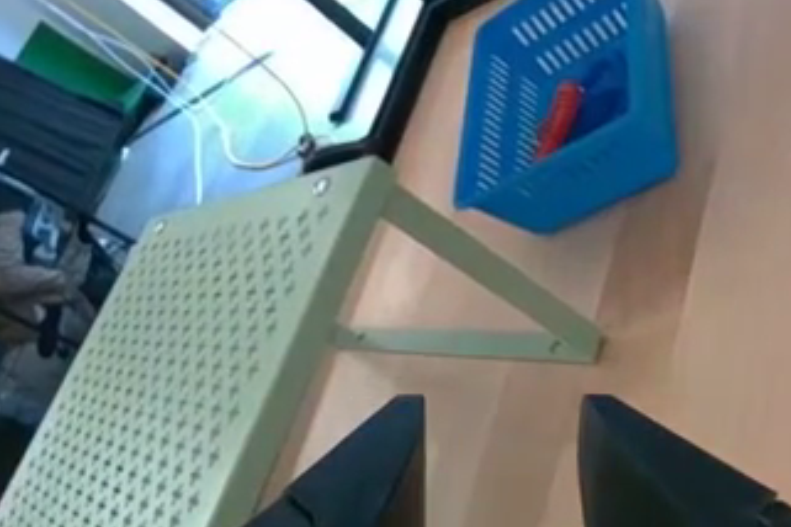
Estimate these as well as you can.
Input: relative position of the pale green stand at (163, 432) wrt fingertips in gripper coords
(Unit: centimetres)
Output: 11.5 cm to the left, 10.4 cm down, 18.1 cm forward
Input: Find the left/right offset of the blue basket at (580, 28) relative to the tips of the gripper. (Unit: centimetres)
Output: 8.3 cm to the right
Input: How far forward of the tool tip is the blue basket, along the tool axis? (Unit: centimetres)
Output: 42.2 cm
